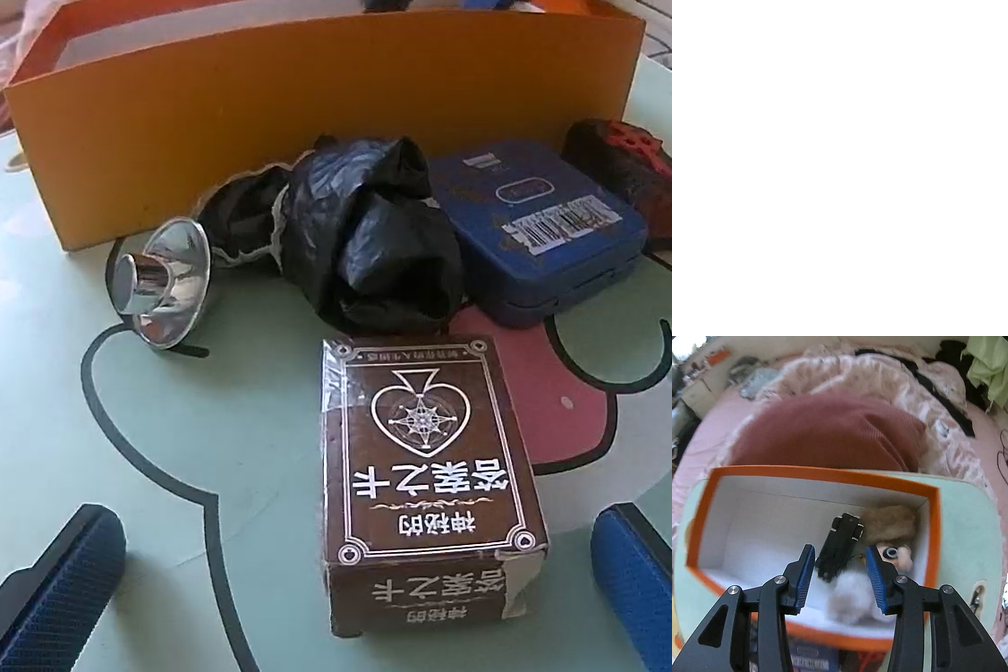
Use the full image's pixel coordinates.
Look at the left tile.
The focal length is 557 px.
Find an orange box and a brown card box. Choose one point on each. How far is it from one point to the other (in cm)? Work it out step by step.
Orange box: at (323, 101), depth ≈ 16.6 cm
Brown card box: at (421, 457), depth ≈ 9.8 cm
Difference in the image plane ≈ 10.2 cm
Depth difference = 16.6 - 9.8 = 6.8 cm
Straight-line distance = sqrt(difference in the image plane^2 + depth difference^2) = sqrt(10.2^2 + 6.8^2) = 12.3 cm
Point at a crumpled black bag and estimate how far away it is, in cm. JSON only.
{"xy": [379, 234], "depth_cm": 12.3}
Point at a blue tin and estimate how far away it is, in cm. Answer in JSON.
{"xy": [538, 217], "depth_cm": 15.4}
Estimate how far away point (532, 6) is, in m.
0.237
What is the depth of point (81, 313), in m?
0.160
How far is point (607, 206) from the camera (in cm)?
15.7
